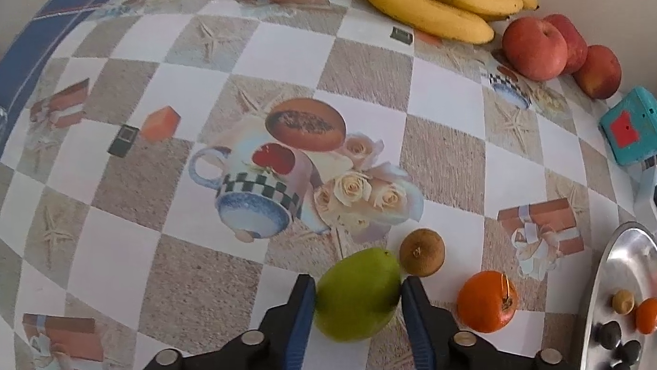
Comparing how far the small brown fruit located at [422, 249] and the green fruit located at [356, 299] are from the camera, the nearer is the green fruit.
The small brown fruit located at [422, 249] is approximately one inch in width.
